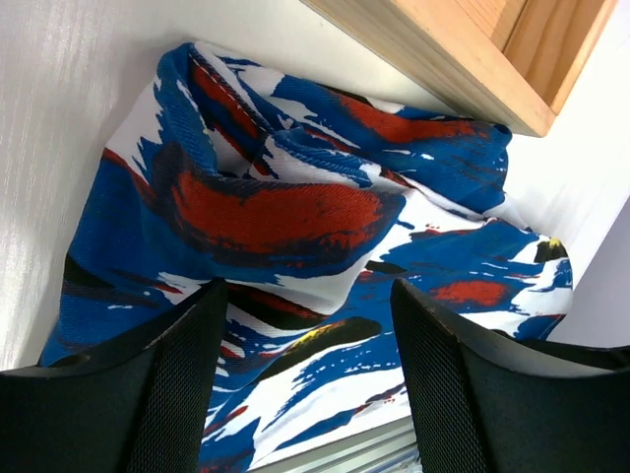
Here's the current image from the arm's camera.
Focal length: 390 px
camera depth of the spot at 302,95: 163 millimeters.
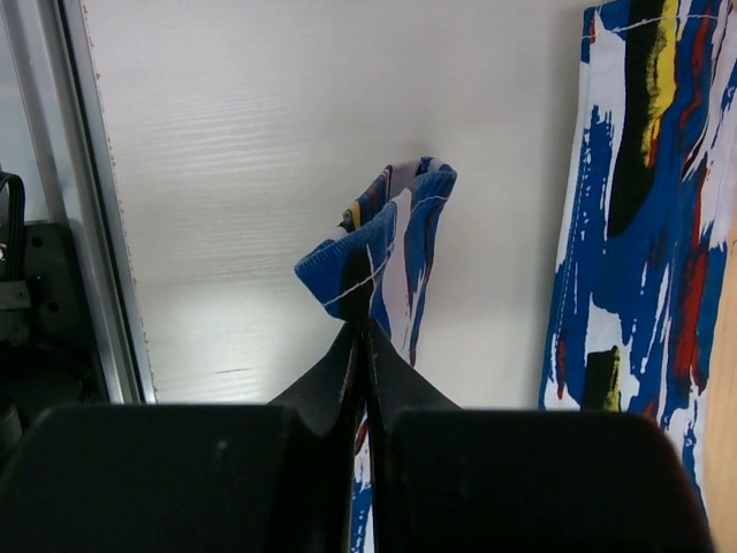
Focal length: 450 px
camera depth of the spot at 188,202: 271 millimeters.
